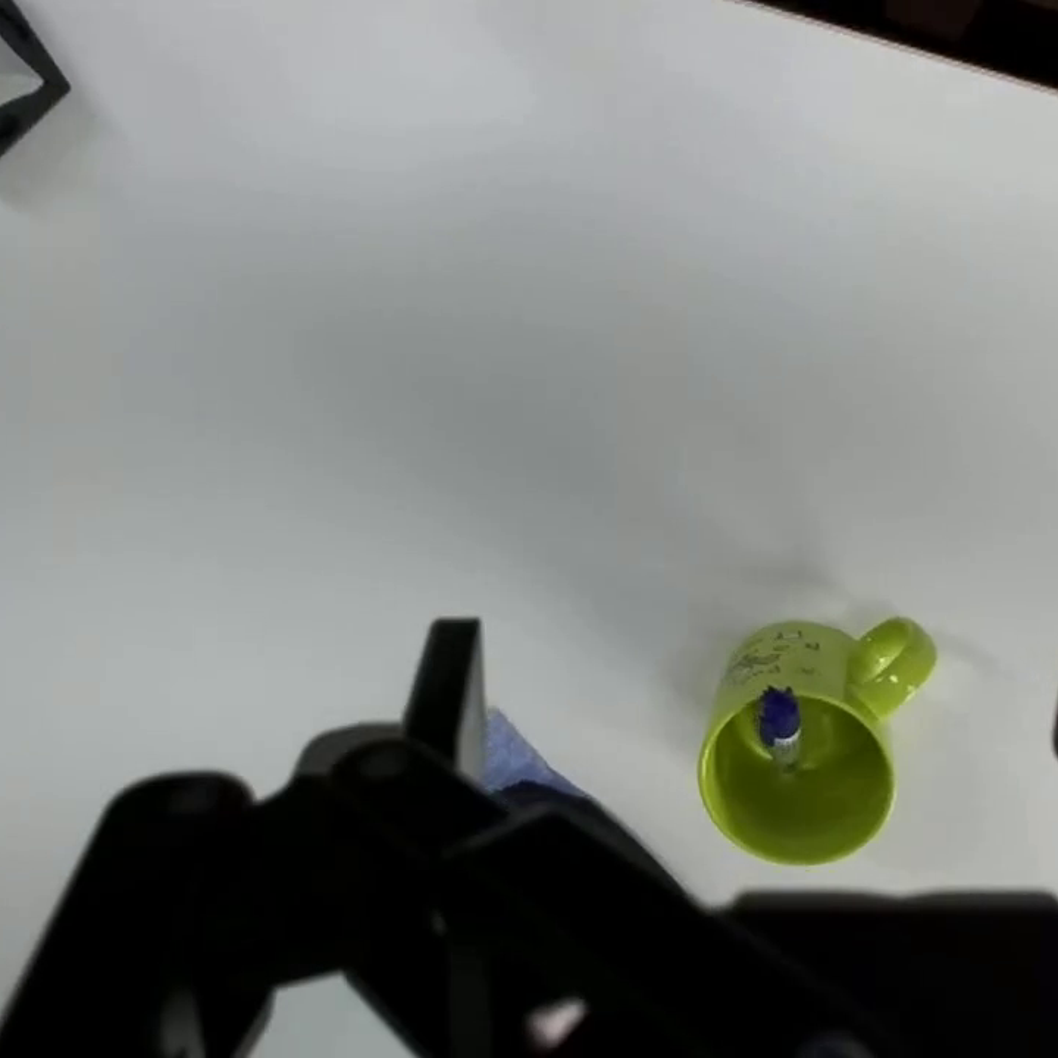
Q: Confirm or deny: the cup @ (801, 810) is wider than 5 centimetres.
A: yes
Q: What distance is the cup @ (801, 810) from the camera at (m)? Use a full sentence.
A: The cup @ (801, 810) lies at roughly 0.525 metres from the camera.
